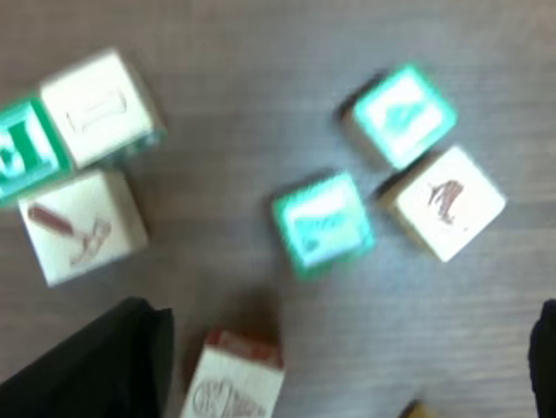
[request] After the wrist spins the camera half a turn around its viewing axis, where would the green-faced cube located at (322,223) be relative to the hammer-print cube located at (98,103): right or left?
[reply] Left
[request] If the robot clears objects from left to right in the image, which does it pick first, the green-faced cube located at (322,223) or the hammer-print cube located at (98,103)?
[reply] The hammer-print cube
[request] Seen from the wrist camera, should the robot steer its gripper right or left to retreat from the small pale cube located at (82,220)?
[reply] Right
